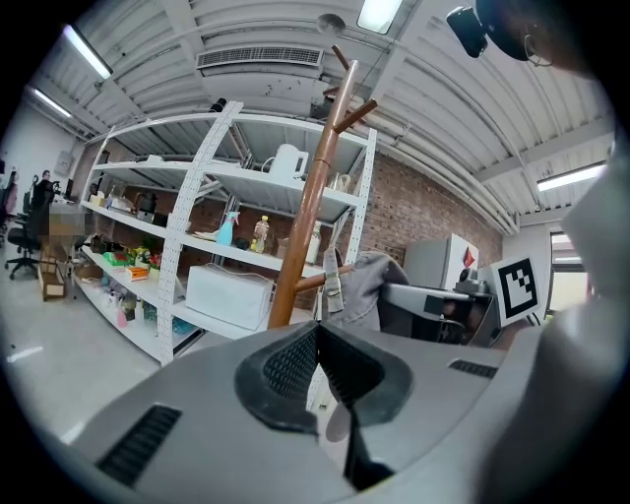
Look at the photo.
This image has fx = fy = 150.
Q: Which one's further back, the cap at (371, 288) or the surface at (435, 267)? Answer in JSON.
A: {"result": "surface at (435, 267)"}
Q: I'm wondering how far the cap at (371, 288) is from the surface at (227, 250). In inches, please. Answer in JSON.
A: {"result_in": 27.9}
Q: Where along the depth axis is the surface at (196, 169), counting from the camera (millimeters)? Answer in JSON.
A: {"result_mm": 660}
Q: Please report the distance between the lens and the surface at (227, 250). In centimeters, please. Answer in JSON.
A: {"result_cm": 66.9}
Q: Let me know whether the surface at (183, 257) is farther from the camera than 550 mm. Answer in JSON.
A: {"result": true}
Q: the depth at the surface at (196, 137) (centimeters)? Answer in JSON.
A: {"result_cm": 91.2}
